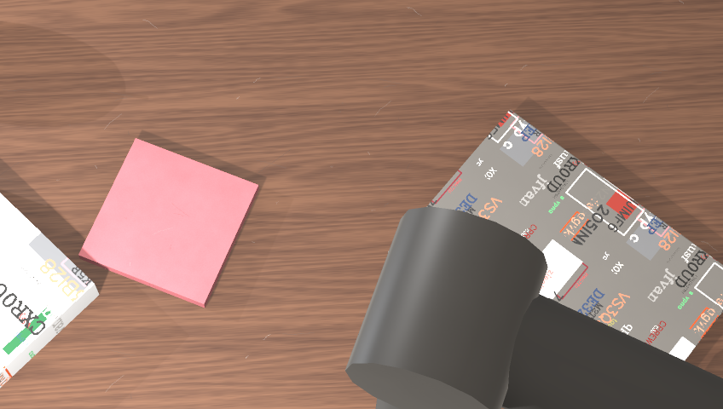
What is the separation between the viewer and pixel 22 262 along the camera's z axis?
53.77 inches

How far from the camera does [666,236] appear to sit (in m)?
1.39

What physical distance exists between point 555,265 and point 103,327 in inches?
14.07

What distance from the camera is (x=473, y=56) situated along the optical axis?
146.3 cm

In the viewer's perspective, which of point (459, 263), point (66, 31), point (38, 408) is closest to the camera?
point (459, 263)

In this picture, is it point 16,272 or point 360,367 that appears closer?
point 360,367

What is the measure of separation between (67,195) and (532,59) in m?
0.40

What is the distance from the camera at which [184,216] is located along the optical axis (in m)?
1.40

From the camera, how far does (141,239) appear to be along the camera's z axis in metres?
1.39

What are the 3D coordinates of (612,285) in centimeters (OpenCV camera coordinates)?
(19.6, 6.4, 137.7)

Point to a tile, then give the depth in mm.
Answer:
[169,222], 1398 mm

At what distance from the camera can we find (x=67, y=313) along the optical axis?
1360 mm

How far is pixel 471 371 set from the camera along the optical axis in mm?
671

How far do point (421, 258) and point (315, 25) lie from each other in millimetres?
807

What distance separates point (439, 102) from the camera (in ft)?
4.75

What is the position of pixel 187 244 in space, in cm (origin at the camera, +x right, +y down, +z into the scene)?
(-13.8, 3.2, 139.2)

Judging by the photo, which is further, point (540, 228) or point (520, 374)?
point (540, 228)

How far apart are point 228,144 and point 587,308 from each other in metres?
0.32
